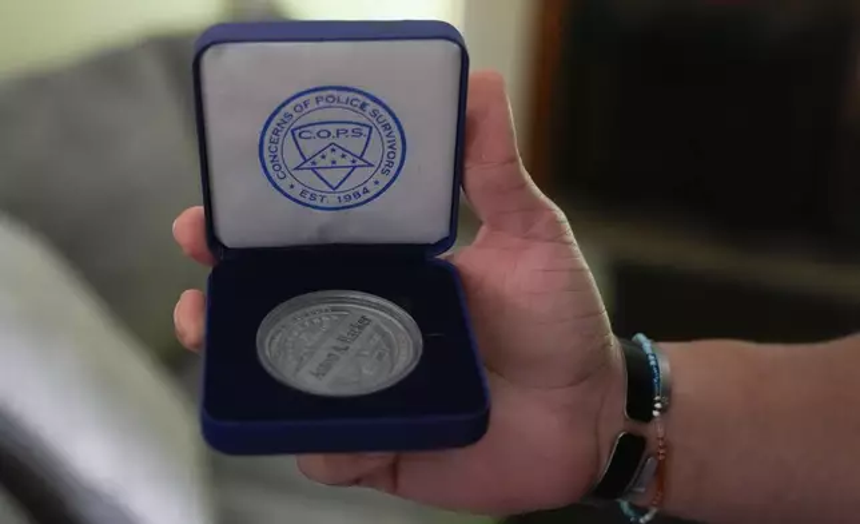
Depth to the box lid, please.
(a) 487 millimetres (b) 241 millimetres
a
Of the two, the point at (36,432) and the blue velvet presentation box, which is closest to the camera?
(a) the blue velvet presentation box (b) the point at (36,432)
a
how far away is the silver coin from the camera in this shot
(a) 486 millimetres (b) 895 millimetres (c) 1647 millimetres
a
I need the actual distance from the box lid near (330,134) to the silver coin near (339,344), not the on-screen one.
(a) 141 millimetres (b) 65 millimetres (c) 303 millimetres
b
